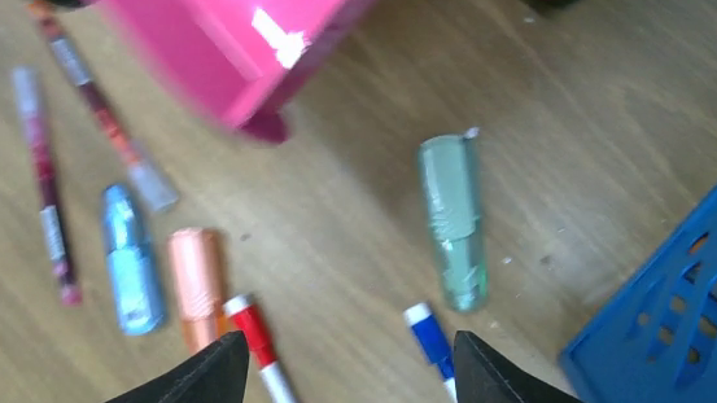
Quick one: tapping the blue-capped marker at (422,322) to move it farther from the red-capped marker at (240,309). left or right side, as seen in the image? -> left
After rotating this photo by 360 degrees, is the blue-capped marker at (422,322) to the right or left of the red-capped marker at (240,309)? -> right
